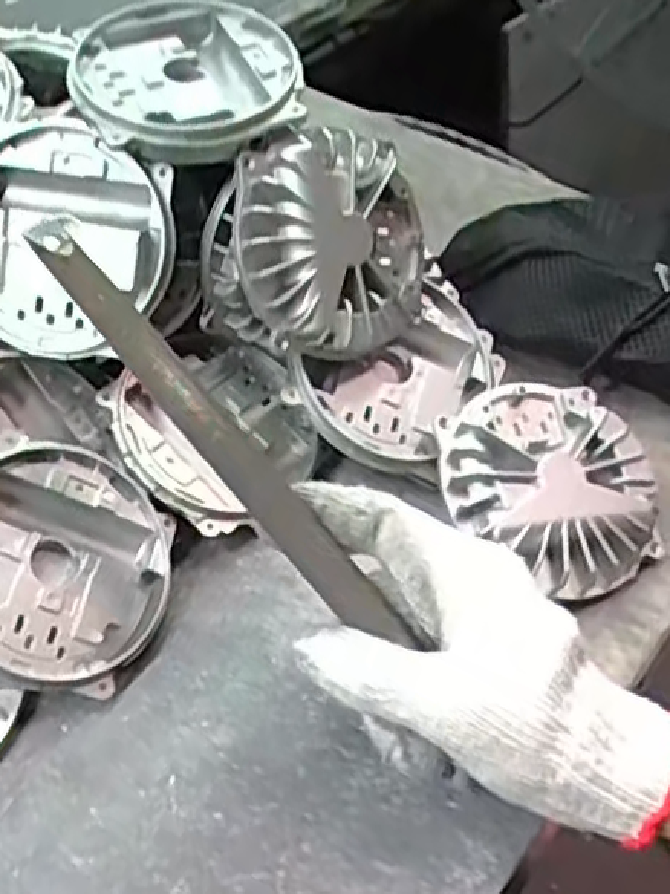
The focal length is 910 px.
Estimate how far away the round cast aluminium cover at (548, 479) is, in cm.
44.7
